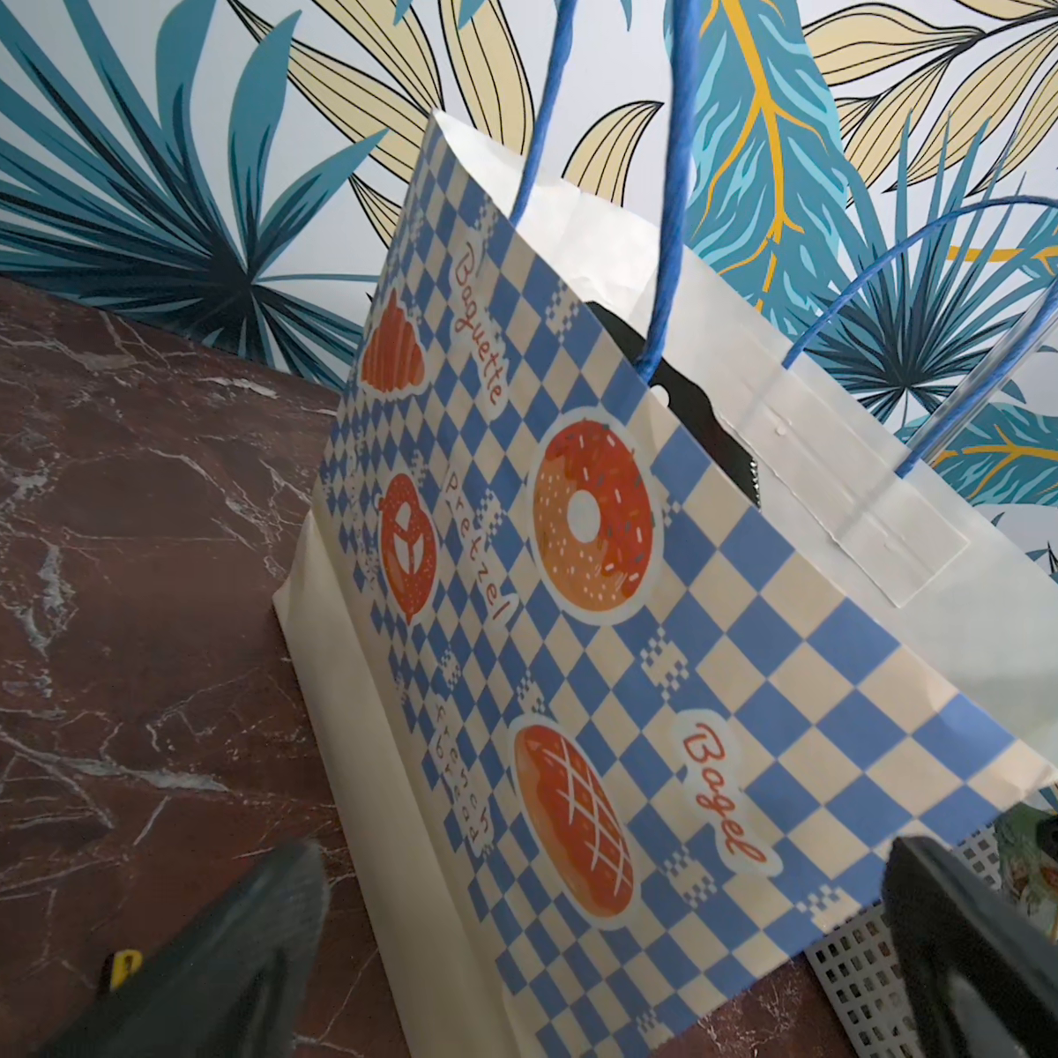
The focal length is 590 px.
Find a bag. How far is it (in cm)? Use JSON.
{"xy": [677, 733], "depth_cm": 13.5}
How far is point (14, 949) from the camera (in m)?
0.212
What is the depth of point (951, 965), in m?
0.079
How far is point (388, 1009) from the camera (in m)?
0.258
